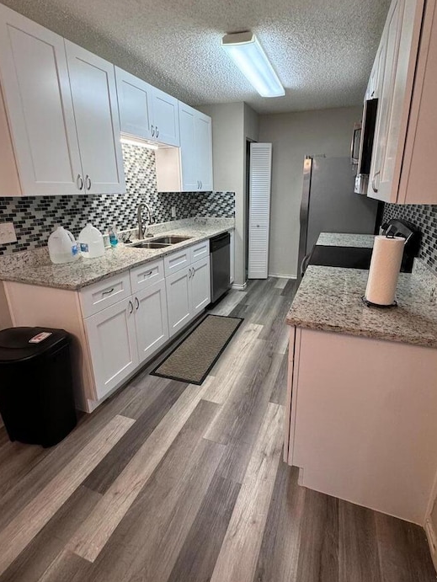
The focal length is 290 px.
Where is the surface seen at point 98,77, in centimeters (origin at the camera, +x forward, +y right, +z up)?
(198, -85, 154)

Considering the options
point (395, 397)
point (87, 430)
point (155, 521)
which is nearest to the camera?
point (395, 397)

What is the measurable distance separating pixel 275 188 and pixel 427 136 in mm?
3719

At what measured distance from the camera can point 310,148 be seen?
13.0 feet

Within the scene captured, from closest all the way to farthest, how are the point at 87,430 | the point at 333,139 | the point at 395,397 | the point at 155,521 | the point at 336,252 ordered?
the point at 395,397 → the point at 155,521 → the point at 87,430 → the point at 336,252 → the point at 333,139

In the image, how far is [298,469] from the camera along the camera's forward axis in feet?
5.28

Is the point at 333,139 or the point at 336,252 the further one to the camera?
the point at 333,139

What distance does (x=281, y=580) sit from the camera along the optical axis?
3.91ft

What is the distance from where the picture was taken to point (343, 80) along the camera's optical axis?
2621 mm

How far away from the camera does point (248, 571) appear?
122 centimetres

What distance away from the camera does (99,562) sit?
50.0 inches

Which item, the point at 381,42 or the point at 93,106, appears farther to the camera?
the point at 93,106

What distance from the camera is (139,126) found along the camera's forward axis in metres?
2.42

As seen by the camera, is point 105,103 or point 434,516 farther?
point 105,103

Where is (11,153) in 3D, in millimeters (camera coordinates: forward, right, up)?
(1579, -1133, 763)

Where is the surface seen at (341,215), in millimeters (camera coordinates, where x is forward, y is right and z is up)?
(3138, 1408, 876)

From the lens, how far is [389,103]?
1038 millimetres

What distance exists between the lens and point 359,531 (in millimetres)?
1324

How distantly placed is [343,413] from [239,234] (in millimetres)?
3062

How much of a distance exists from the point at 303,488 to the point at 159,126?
9.82 feet

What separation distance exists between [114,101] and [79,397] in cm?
217

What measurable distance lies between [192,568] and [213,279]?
2.61 meters

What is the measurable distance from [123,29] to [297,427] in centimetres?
259
